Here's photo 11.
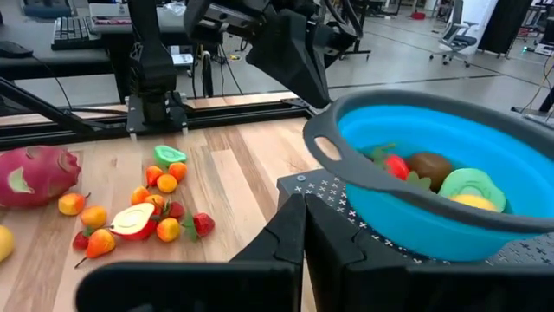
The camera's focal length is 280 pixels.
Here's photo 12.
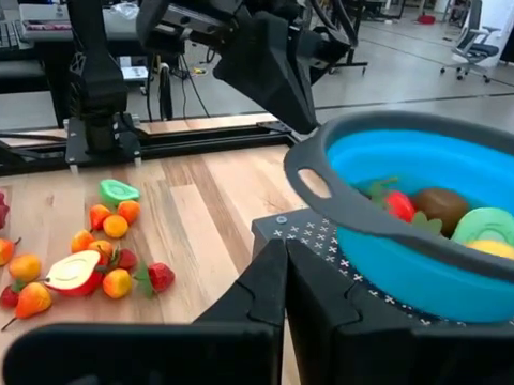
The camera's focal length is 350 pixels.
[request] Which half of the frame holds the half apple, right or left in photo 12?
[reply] Left.
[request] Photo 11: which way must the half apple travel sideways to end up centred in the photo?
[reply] Right.
